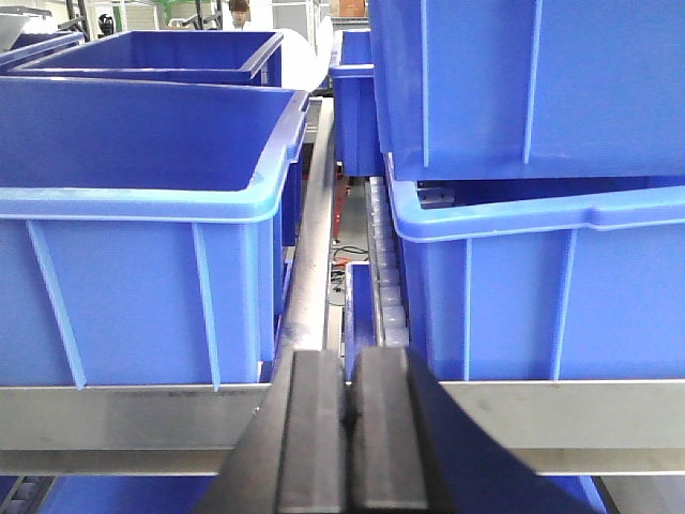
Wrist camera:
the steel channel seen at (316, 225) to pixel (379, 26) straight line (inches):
10.5
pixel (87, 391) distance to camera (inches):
15.2
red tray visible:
nope
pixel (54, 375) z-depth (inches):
14.9
